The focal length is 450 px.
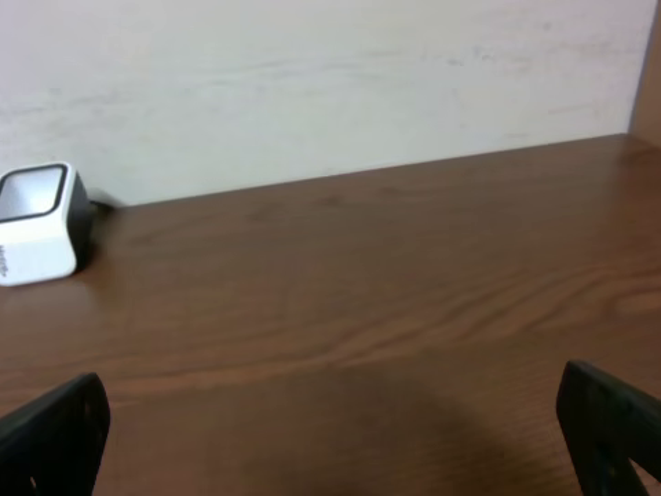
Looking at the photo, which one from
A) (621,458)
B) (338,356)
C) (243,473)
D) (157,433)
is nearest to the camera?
(621,458)

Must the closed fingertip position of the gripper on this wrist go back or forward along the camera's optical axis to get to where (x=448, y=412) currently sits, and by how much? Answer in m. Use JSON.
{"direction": "forward", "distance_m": 0.184}

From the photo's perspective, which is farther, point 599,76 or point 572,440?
point 599,76

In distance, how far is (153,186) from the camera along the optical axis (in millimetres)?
587

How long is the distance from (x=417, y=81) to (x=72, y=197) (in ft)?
1.42

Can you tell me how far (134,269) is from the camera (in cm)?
45.7

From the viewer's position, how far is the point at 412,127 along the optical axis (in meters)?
0.60

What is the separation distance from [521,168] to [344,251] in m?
0.29

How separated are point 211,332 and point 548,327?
26.2cm

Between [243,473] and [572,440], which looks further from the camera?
[243,473]

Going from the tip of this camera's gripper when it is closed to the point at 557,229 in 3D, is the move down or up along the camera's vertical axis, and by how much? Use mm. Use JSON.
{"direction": "up", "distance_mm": 53}

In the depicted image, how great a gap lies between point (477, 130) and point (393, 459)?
48.9 cm

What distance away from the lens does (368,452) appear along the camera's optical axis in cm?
26.1

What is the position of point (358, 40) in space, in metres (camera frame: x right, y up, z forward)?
(0.034, 0.251, 0.538)

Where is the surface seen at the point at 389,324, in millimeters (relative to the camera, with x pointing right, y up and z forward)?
(46, -60, 353)

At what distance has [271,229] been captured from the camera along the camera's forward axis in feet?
1.65

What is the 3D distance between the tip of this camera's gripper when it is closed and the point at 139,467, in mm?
226

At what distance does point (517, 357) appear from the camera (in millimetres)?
312

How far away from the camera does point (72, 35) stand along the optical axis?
488 millimetres

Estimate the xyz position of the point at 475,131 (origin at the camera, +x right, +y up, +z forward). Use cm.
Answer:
(20.0, 16.1, 61.9)

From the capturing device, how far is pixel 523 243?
1.418ft

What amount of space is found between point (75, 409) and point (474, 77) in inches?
23.86

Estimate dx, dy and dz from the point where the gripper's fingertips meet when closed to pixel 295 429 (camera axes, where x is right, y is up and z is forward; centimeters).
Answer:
(-2.0, -7.9, 18.4)

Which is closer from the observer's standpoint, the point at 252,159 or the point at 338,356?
the point at 338,356

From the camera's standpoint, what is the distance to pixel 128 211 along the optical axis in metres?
0.58

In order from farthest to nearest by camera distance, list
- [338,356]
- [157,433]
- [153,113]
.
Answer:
[153,113] → [338,356] → [157,433]

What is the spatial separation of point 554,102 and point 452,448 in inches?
20.97
